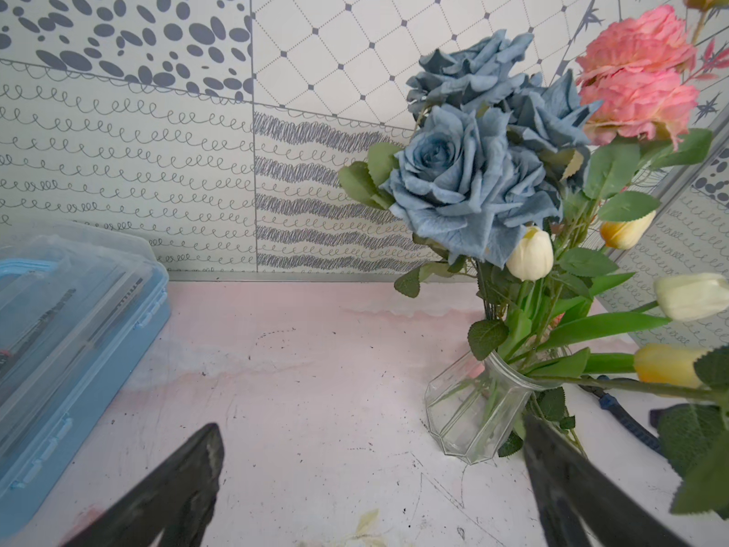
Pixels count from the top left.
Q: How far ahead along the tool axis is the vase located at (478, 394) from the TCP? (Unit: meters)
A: approx. 0.184 meters
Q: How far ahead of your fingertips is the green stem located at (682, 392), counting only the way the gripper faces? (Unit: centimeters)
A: approx. 4.3 centimeters
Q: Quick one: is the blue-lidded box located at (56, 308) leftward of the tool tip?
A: yes
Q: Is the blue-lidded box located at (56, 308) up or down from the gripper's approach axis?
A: down
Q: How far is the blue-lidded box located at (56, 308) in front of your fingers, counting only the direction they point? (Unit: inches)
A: approx. 8.2 inches
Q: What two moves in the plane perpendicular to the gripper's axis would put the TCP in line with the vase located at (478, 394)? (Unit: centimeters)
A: right by 11.7 centimeters / down by 18.7 centimeters
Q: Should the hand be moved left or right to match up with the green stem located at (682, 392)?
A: right
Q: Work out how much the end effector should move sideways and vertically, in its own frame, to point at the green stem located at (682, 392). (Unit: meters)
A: right by 0.148 meters / down by 0.029 meters
